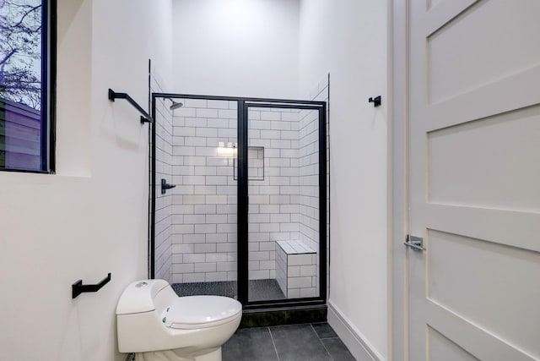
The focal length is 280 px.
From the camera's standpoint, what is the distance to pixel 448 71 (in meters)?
1.03

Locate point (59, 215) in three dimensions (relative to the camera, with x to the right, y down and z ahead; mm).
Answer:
(-728, 120, 956)

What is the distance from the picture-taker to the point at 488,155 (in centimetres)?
88

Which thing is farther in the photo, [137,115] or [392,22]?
[137,115]

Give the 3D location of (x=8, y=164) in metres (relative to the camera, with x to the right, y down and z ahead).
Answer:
(-0.79, -0.05, 0.84)

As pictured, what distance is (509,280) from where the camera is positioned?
82cm

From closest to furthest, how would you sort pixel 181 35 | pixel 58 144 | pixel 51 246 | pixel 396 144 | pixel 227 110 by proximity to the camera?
pixel 51 246
pixel 58 144
pixel 396 144
pixel 227 110
pixel 181 35

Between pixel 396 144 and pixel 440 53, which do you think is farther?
pixel 396 144

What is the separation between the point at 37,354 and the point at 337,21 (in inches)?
107

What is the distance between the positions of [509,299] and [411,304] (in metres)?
0.47

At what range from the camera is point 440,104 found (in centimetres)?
107

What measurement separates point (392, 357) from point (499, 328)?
2.20 feet

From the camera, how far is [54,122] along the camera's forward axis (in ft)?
3.56

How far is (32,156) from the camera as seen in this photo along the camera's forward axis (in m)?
0.96

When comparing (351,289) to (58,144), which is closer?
(58,144)

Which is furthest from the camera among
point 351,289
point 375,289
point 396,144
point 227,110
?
point 227,110

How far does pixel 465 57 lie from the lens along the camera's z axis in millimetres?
963

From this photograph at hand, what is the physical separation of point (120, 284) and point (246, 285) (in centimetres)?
115

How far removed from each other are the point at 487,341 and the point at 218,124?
2.40 meters

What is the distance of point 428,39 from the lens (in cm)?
113

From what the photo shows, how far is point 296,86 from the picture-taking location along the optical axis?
3543 millimetres

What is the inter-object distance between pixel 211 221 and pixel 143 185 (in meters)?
0.82

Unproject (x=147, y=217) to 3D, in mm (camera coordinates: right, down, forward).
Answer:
(-981, 297, 2211)
